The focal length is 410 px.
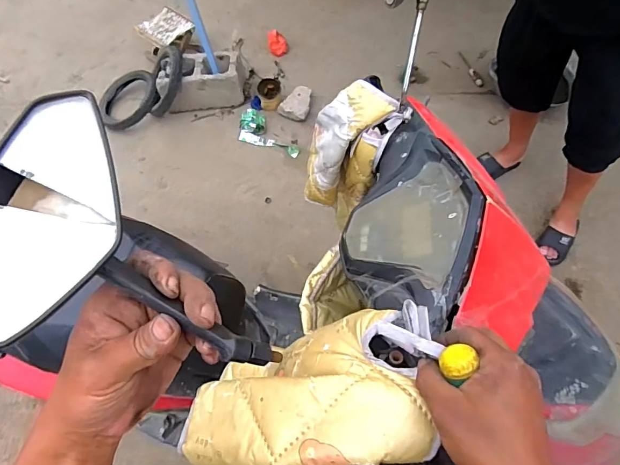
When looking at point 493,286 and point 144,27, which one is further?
point 144,27

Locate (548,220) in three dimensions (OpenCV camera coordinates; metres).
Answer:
(0.723, -0.039, 1.269)

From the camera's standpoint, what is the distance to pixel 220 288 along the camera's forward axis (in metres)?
0.817

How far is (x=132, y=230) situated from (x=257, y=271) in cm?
57.4

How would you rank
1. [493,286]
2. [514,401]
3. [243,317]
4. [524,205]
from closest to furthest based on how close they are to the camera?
[514,401], [493,286], [243,317], [524,205]

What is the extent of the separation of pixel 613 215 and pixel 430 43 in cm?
93.0

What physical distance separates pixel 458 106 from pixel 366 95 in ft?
3.631

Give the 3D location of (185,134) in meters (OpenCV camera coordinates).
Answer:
(-0.505, -0.401, 1.649)

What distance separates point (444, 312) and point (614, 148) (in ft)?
3.042

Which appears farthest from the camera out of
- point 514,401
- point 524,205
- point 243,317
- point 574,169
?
point 524,205

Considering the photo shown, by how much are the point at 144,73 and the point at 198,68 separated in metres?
0.267

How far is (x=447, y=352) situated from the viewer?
0.333 m

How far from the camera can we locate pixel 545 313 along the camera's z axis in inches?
23.41

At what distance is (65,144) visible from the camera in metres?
0.264

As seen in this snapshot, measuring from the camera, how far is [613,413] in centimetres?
61.1

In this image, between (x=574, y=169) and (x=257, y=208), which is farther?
(x=257, y=208)

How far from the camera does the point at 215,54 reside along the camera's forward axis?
157.1 centimetres

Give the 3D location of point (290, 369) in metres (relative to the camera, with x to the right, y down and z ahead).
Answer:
(-0.021, 0.145, 0.444)

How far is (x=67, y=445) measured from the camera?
0.906 feet

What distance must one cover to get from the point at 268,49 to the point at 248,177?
60.7 centimetres

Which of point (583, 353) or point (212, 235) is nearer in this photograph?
point (583, 353)

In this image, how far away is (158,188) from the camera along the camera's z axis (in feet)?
5.065

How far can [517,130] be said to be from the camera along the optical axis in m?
1.275
